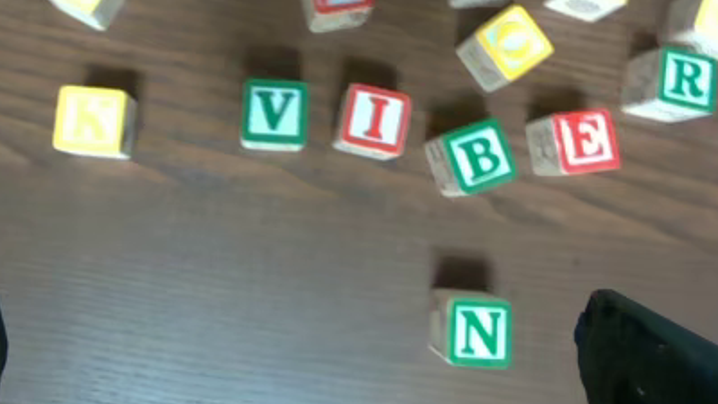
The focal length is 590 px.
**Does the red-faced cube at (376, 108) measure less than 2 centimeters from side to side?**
no

